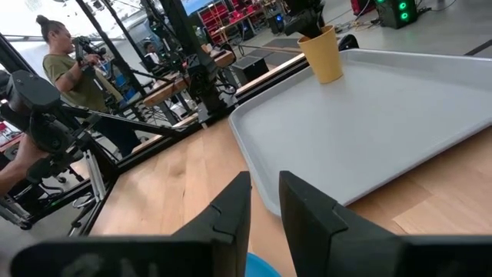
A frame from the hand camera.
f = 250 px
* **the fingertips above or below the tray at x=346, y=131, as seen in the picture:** Below.
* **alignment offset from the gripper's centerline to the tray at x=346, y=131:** 14.3 centimetres to the right, 6.9 centimetres down.
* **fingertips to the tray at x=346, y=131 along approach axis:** 26.6 centimetres.
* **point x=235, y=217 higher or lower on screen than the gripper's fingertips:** Lower.
